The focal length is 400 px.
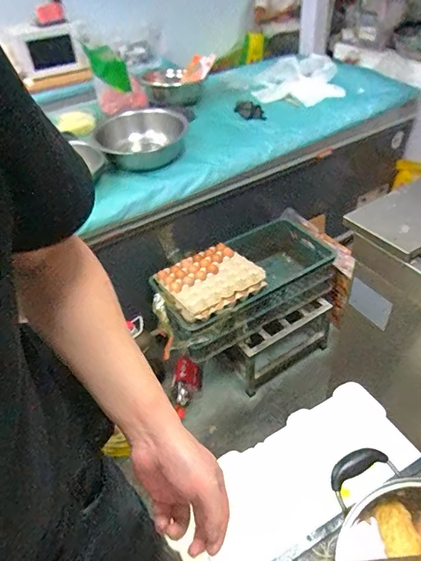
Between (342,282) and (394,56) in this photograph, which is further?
(394,56)

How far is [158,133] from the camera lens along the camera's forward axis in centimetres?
154.1

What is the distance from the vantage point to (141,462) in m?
0.42

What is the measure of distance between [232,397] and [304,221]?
79.9 cm

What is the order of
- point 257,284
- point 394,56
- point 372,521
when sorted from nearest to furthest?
point 372,521
point 257,284
point 394,56

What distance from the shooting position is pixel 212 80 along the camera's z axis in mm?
2102

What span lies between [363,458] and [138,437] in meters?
0.30

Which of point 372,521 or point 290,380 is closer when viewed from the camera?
point 372,521

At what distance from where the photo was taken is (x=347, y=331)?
69.87 inches

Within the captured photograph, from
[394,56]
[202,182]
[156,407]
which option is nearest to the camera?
[156,407]

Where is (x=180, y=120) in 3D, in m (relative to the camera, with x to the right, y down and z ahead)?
(-0.119, -0.628, 1.567)

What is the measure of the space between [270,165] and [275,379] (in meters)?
0.89

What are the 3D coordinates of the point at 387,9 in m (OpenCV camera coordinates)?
(0.927, -1.422, 2.100)

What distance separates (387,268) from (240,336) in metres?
0.74

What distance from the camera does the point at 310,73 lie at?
84.28 inches

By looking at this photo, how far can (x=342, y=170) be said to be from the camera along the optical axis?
1764 millimetres

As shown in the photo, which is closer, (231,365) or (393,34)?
(231,365)

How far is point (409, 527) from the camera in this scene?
0.51 metres

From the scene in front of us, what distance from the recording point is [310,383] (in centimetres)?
168.5

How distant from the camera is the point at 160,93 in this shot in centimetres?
187.6

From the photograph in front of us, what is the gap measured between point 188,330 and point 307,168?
0.92m

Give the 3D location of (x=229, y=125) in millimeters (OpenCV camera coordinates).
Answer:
(86, -703, 1813)

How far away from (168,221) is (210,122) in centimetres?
57.1
